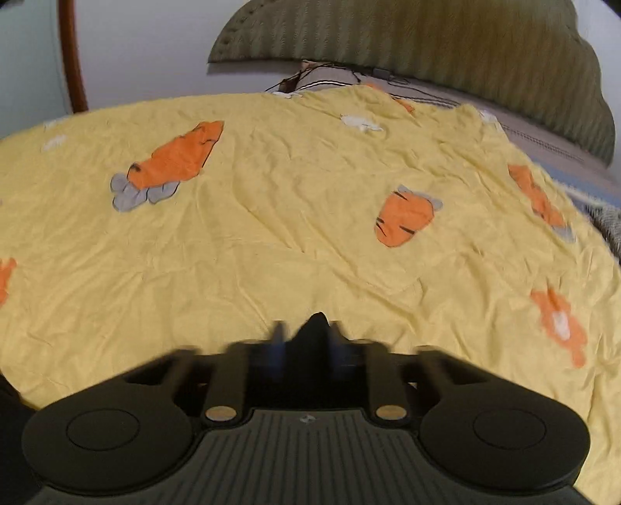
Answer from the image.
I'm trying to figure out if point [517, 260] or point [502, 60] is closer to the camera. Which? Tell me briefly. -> It looks like point [517, 260] is nearer.
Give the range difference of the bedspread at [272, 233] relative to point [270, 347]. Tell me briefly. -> The gap is 0.099 meters.
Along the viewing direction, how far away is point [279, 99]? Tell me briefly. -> Depth: 0.428 meters.
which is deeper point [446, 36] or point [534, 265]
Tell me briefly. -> I think point [446, 36].
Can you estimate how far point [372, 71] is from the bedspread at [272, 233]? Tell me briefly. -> Around 0.951 meters, point to point.
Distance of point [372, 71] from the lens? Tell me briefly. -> Its depth is about 0.840 meters.
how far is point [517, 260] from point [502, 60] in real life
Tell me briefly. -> That's roughly 1.088 meters.
